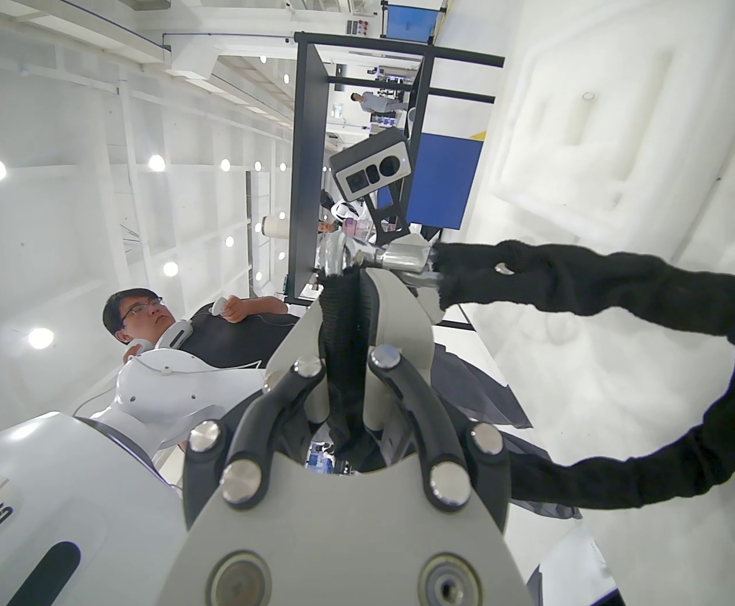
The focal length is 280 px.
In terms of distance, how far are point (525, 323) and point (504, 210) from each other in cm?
20.9

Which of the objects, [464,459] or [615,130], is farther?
[615,130]

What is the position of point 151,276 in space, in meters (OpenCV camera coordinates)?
(-2.704, -0.321, 3.276)

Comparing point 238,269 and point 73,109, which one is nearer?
point 73,109

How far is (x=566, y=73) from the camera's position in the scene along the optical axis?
274 millimetres

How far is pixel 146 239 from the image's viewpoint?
309.1 centimetres

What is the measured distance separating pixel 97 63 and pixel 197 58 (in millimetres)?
1208

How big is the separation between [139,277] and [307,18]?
3745mm

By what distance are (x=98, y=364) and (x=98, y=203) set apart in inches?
65.00

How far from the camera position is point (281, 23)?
9.817ft

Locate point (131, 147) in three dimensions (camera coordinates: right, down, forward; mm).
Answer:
(-2593, -1705, 2733)

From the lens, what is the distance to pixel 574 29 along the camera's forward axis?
9.87 inches

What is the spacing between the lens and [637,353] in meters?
0.21

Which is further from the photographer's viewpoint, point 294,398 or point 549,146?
point 549,146

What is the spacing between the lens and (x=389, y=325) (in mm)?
97

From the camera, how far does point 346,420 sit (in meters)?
0.11

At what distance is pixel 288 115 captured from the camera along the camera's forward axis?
17.606 feet
